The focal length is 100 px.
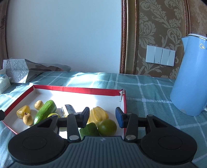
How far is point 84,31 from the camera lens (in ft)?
1.656

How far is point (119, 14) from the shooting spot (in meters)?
0.425

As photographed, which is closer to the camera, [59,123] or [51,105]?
[59,123]

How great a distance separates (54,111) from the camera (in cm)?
21.1

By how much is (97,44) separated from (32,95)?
0.436 m

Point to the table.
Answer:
[148,90]

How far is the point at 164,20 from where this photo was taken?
0.327 metres

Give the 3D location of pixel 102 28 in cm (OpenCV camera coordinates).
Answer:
(0.2, -32.8, 48.2)

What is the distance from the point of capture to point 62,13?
1.511 ft

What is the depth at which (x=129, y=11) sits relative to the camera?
34.0 cm

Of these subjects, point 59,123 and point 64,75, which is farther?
point 64,75

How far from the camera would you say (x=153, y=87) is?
329 mm

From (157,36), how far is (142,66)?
181 millimetres

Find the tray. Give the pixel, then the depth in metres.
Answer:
(77, 89), 0.274 metres

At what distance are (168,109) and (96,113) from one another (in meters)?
0.206

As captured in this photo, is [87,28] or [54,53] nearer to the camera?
[87,28]

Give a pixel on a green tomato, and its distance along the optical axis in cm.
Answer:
(107, 127), 15.1 cm

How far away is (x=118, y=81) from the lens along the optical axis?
387 mm

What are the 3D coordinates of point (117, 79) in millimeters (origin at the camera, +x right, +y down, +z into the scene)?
(62, -26, 397)

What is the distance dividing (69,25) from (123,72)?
44.3cm
